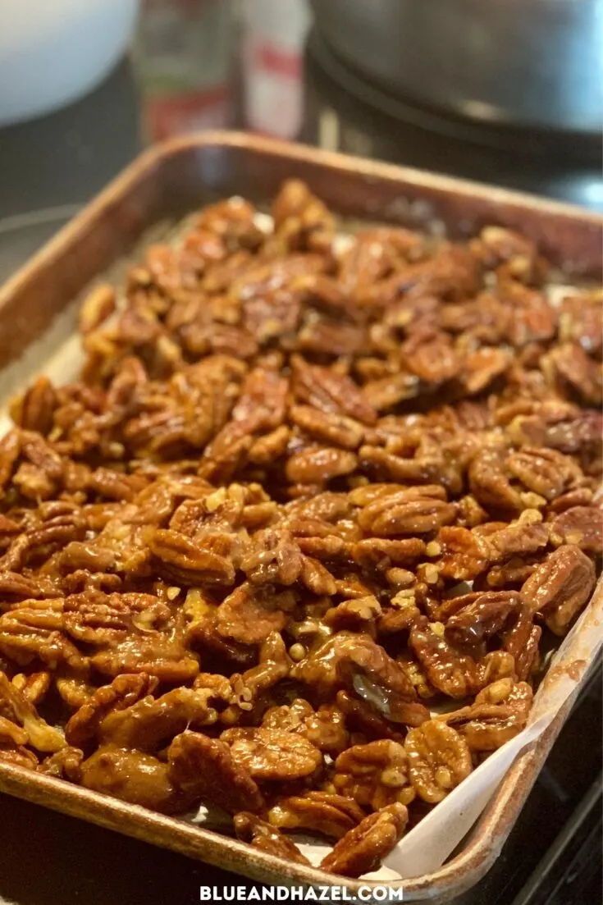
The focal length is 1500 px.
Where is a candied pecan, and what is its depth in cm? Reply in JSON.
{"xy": [358, 673], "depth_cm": 42.4}
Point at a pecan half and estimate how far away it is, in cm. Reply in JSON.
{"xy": [367, 843], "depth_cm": 39.2}
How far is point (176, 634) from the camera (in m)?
0.444
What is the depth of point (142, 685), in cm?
42.5
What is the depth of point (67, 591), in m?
0.463
